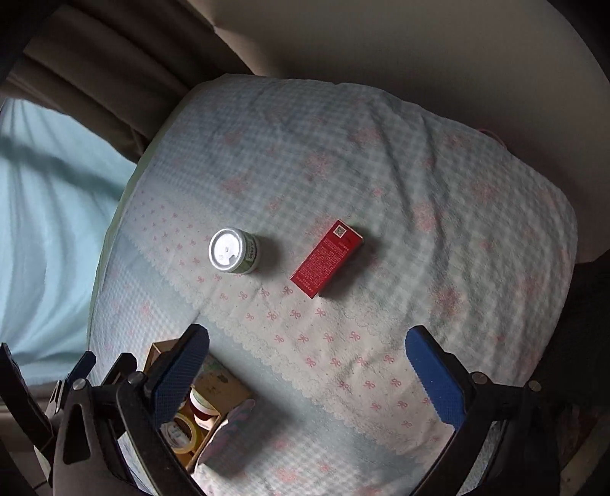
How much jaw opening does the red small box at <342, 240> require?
approximately 4.0 cm
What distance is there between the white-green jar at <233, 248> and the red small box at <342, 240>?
approximately 15.3 cm
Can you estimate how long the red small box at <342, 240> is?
approximately 10.1 cm
